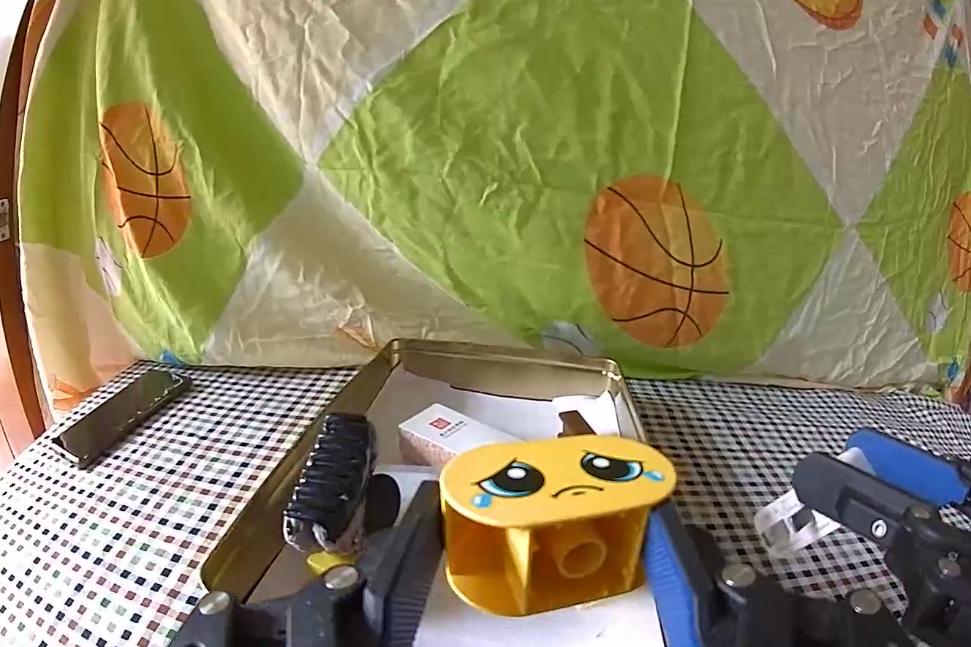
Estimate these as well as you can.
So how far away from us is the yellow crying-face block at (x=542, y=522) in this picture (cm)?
9.4 cm
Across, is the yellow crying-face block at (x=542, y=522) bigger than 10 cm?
No
